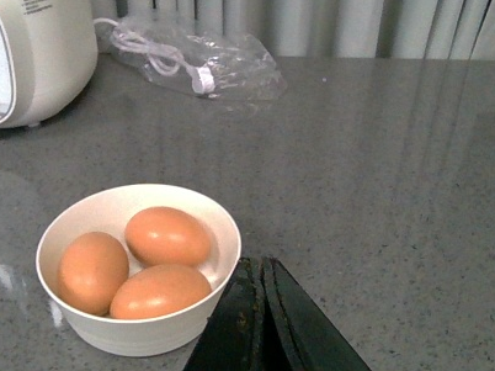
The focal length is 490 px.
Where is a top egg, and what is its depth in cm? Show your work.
Position in the image: (163, 234)
Edge pixels: (124, 236), (208, 236)
Size in pixels = 208 - 124 = 84 px
Physical size: about 5.4 cm
Distance from the camera = focal length * physical size / size in pixels = 490 * 5.4 / 84 = 31.5 cm
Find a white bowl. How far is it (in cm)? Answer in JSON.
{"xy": [108, 210], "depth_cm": 32.8}
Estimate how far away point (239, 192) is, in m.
0.412
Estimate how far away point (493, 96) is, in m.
0.585
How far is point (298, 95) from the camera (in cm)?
59.3
